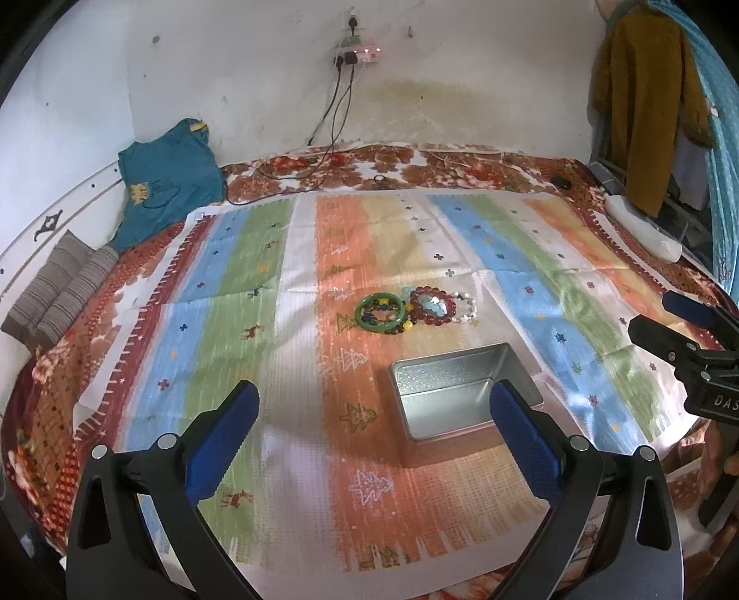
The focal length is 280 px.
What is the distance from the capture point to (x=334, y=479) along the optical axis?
0.239 m

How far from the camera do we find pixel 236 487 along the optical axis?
0.218 metres

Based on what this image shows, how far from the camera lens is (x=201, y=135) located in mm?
814

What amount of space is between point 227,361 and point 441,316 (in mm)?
314

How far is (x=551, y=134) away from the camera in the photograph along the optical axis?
0.940 m

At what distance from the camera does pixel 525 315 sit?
42.1 centimetres

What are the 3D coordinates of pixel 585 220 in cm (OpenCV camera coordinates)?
(71.1, -28.3, 73.0)

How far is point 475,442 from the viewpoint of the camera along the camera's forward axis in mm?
238

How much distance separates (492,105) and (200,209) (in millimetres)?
1149

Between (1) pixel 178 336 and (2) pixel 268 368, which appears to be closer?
(2) pixel 268 368

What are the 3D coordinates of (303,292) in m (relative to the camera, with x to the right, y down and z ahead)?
(-0.117, -0.020, 0.455)

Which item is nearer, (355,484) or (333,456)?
(355,484)

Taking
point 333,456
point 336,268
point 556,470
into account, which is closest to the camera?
point 556,470

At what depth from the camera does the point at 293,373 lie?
0.336m

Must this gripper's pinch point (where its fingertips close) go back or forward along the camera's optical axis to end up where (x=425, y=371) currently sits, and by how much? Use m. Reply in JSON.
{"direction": "forward", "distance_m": 0.168}

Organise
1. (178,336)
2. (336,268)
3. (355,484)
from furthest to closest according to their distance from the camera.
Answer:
(336,268) > (178,336) > (355,484)

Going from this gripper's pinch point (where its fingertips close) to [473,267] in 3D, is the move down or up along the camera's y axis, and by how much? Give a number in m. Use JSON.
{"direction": "up", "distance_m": 0.105}

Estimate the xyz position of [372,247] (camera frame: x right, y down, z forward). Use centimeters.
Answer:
(-0.4, -11.3, 55.6)

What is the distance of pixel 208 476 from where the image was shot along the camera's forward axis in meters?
0.062

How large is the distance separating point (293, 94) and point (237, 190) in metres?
0.431

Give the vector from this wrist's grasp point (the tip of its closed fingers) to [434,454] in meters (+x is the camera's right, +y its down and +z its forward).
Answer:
(0.057, 0.105, 0.104)

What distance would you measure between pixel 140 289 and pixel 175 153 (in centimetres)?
64.6

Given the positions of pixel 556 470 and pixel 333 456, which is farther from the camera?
pixel 333 456

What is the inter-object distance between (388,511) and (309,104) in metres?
1.152

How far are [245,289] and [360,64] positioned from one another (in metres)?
0.907

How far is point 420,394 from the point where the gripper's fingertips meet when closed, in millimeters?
208

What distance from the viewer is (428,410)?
303 mm
